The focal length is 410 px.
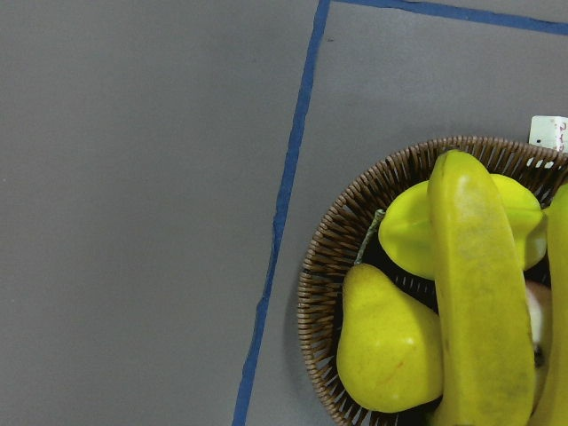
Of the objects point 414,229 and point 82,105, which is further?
point 82,105

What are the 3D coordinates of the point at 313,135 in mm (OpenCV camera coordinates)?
(23, -61, 326)

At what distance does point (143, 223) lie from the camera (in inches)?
13.10

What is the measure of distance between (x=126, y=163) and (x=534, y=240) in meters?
0.300

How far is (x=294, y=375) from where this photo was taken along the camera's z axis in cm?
31.5

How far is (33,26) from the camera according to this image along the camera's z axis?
0.350 meters

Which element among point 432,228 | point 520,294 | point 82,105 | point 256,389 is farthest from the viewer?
point 82,105

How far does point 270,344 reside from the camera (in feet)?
1.045

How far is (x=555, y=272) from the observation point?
0.224m

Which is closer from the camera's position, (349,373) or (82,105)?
(349,373)

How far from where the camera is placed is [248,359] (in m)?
0.319

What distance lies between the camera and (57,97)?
0.344 m

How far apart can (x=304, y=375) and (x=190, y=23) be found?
0.298 meters

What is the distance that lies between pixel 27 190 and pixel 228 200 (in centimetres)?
17.1

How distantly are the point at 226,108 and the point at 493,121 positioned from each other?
0.684ft

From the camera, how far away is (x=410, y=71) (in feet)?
1.060

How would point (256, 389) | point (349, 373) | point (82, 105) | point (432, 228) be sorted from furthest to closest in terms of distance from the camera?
point (82, 105), point (256, 389), point (349, 373), point (432, 228)

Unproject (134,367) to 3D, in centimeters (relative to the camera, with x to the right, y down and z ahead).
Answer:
(-12.0, 12.4, 32.6)

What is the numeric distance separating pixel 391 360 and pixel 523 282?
81mm

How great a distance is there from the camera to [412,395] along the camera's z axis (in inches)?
9.02

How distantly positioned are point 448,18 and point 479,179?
0.177 m

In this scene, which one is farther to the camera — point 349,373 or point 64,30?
point 64,30

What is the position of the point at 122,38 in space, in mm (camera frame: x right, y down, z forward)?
(-136, -145, 343)
